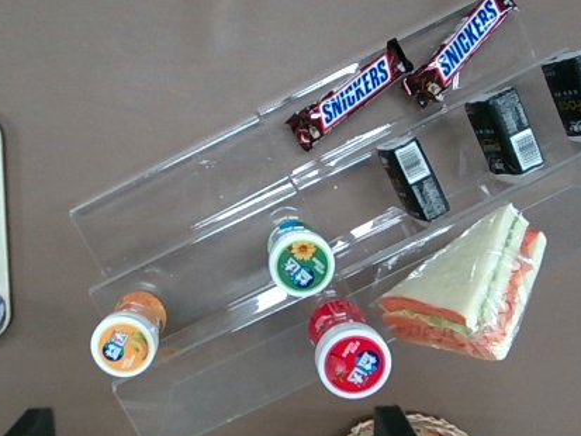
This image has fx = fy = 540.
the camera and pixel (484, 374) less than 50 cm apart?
Nope.

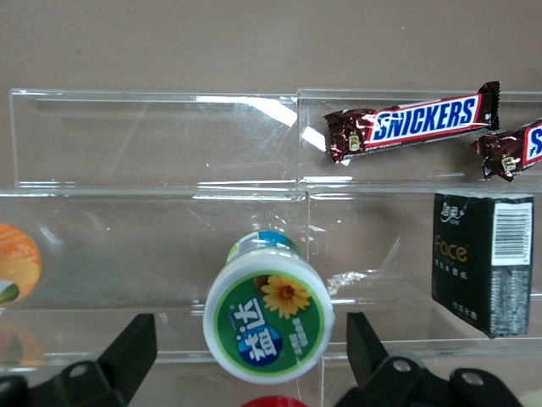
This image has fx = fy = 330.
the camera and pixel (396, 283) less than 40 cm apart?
Yep.

